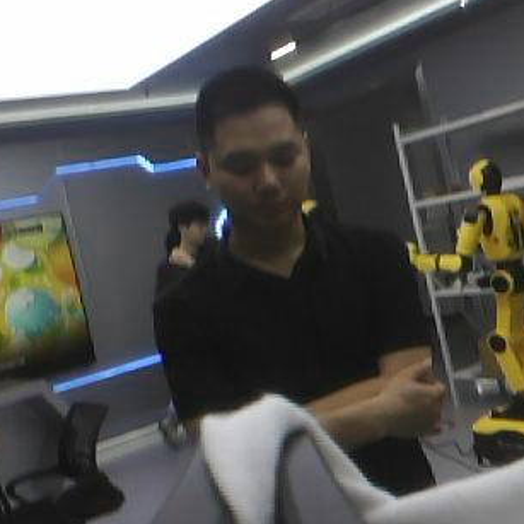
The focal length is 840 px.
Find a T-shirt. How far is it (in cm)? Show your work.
Location: (244, 333)
Edge pixels: (162, 358), (413, 273)
Size in the image = √((413 − 162)² + (358 − 273)²) = 265 px
Physical size ≈ 39.0 cm
Depth = focal length × physical size ÷ size in the image = 840 × 39.0 ÷ 265 = 123.6 cm
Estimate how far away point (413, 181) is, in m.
5.69
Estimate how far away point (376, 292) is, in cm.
123.3
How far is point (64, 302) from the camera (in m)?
5.62
